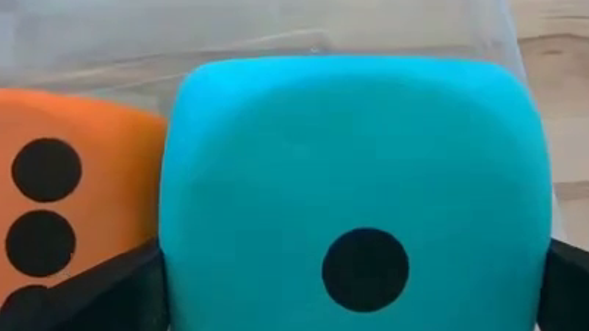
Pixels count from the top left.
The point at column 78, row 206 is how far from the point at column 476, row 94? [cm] 9.8 centimeters
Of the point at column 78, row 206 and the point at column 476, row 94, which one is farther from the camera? the point at column 78, row 206
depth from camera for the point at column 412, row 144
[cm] 8.9 centimeters
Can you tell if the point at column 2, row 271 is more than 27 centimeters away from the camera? no
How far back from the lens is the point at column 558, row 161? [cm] 31.0 centimeters
